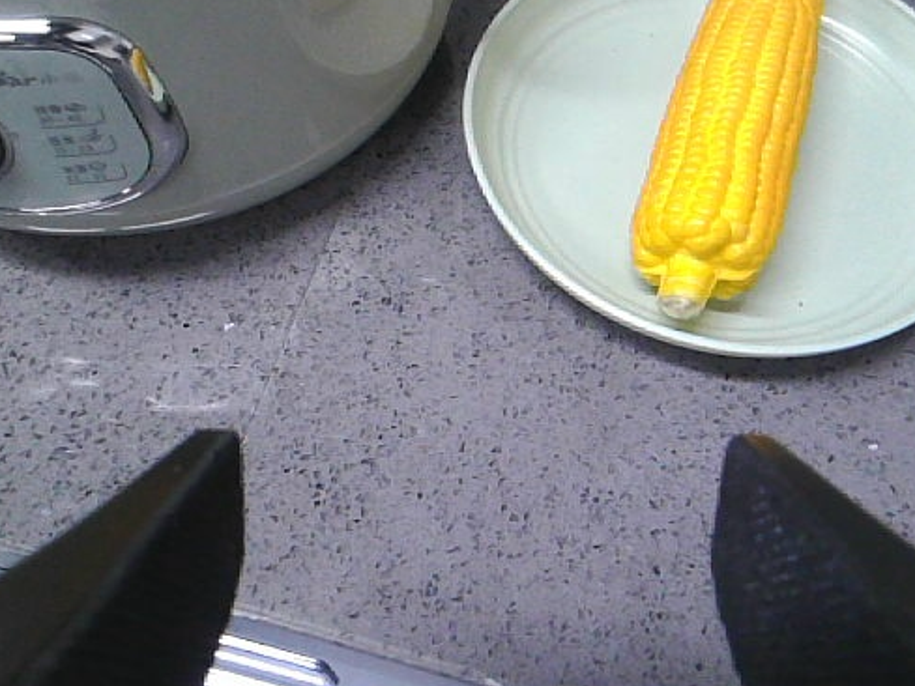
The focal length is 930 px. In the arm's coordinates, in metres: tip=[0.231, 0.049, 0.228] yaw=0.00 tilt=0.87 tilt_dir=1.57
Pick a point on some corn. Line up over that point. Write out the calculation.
Corn: at (723, 159)
Where the gripper would land: (471, 658)
Gap right in the image ≈ 0.078 m
Gap up in the image ≈ 0.148 m
Image right, in the arm's axes = (cos(yaw), sin(yaw)) = (cos(0.00), sin(0.00)) = (1.000, 0.000)
Image up, in the arm's axes = (-sin(yaw), cos(yaw)) = (0.000, 1.000)
Move = gap right × image right + gap up × image up = 0.078 × (1.000, 0.000) + 0.148 × (0.000, 1.000) = (0.078, 0.148) m
Goal = tip + move = (0.231, 0.049) + (0.078, 0.148) = (0.309, 0.197) m
Length of the move = √(0.078² + 0.148²) = 0.167 m
Lined up before the move (within 0.02 m)? 0.167 ≥ 0.02, so no
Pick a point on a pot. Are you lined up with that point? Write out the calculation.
Pot: at (161, 73)
Where the gripper would land: (471, 658)
Gap right in the image ≈ -0.091 m
Gap up in the image ≈ 0.140 m
Image right, in the arm's axes = (cos(yaw), sin(yaw)) = (cos(0.00), sin(0.00)) = (1.000, 0.000)
Image up, in the arm's axes = (-sin(yaw), cos(yaw)) = (0.000, 1.000)
Move = gap right × image right + gap up × image up = -0.091 × (1.000, 0.000) + 0.140 × (0.000, 1.000) = (-0.091, 0.140) m
Goal = tip + move = (0.231, 0.049) + (-0.091, 0.140) = (0.140, 0.189) m
Length of the move = √((-0.091)² + 0.140²) = 0.167 m
Lined up (within 0.02 m)? 0.167 ≥ 0.02, so no
